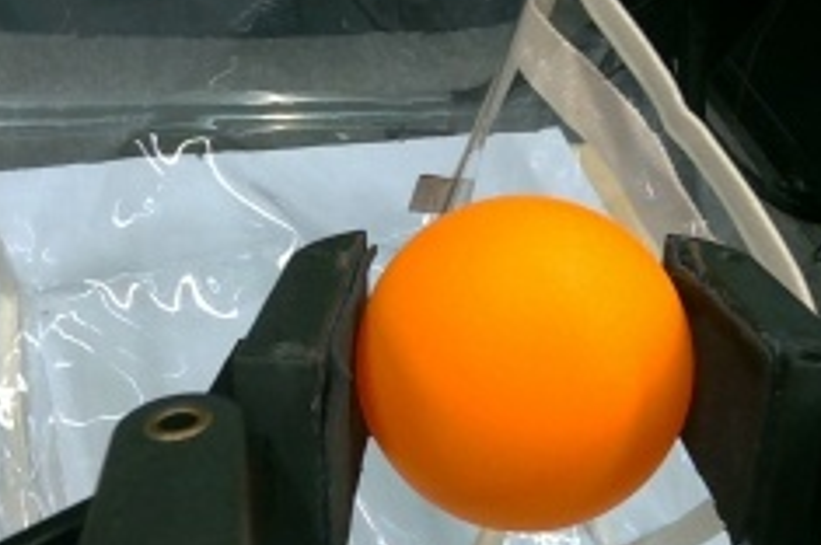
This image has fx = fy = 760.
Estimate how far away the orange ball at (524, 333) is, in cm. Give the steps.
Real span: about 4.0 cm
Opposite edges: (524, 197), (524, 529)
Span in the image = 529 - 197 = 332 px
Distance from the camera = focal length * real span / span in the image = 760 * 4.0 / 332 = 9.2 cm
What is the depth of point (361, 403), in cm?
9.2
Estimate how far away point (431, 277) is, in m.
0.091
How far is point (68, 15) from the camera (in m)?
0.277
